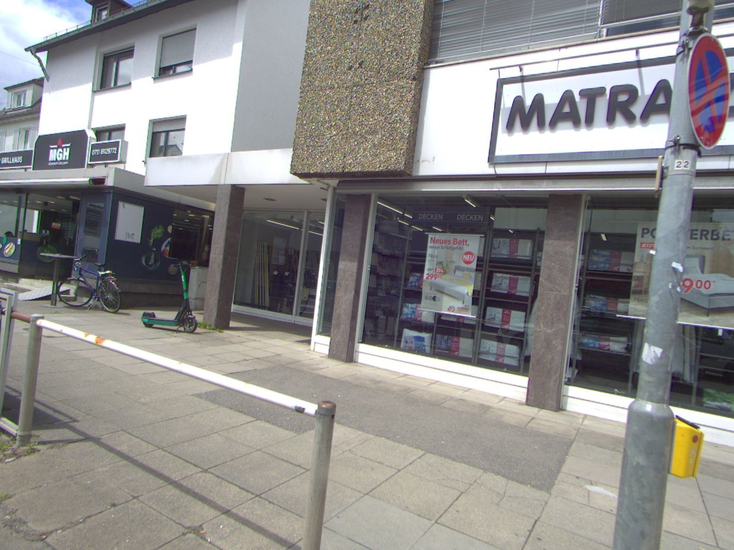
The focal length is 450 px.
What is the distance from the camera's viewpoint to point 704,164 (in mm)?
1799

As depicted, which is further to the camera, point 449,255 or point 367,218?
point 367,218

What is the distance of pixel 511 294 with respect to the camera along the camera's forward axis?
7.23 metres

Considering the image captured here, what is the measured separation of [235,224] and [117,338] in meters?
3.11

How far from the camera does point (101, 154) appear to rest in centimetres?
1100

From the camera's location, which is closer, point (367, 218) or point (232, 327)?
point (367, 218)

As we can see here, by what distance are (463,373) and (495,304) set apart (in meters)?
1.33

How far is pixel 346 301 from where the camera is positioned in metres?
7.51

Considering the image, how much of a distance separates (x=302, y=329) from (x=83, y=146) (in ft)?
23.2

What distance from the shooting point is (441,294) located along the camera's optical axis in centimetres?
703

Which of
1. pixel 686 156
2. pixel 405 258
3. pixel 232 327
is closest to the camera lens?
pixel 686 156

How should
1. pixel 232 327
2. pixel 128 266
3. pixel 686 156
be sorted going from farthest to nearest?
pixel 128 266
pixel 232 327
pixel 686 156

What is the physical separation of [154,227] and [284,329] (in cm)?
436

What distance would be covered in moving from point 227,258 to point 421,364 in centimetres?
462

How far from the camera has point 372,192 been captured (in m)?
7.19

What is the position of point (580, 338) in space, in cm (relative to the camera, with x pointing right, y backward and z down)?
(311, -655, 89)

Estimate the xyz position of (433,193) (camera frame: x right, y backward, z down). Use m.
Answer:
(0.98, -6.70, -1.16)

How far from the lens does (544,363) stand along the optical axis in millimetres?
5837

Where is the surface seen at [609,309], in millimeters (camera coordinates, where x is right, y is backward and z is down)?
(3464, -6439, 480)

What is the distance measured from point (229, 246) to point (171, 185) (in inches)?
88.8

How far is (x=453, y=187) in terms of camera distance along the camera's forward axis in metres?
6.41

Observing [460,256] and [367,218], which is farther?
[367,218]

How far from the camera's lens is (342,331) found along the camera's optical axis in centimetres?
749
